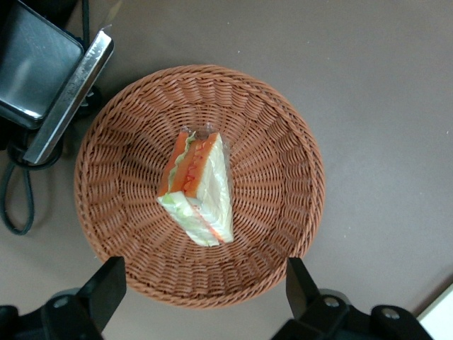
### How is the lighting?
Soft and fairly even

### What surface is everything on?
Everything is on a plain, smooth grey surface.

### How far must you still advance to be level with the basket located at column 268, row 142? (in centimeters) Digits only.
19.9

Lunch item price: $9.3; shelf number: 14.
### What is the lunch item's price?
The lunch item's price is $9.3.

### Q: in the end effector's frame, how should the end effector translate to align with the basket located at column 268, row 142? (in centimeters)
6.4 to the right / 6.1 up

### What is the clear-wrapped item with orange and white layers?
A wrapped sandwich

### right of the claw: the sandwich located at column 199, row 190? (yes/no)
No

